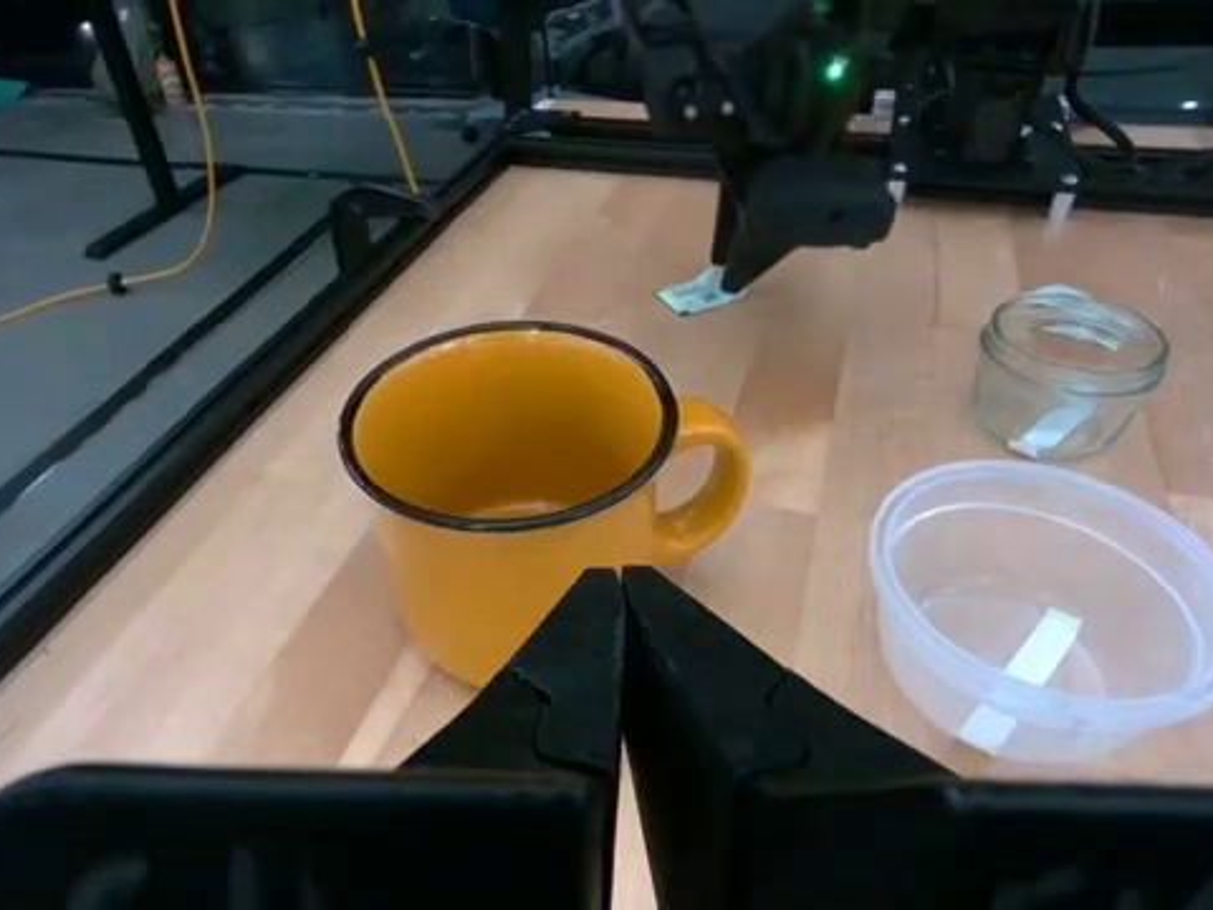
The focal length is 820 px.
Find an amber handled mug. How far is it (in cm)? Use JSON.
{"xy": [519, 425], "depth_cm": 32.4}
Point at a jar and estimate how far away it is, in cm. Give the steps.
Pixel: (1075, 352)
Edge pixels: (1006, 446), (1108, 304)
Apparent size = sqrt((1108 - 1006)^2 + (446 - 304)^2) = 175 px
Real size: about 8.0 cm
Depth = focal length * real size / apparent size = 820 * 8.0 / 175 = 37.5 cm
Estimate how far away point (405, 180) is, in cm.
290.8
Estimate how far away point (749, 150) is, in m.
0.417
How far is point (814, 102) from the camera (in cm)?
39.4
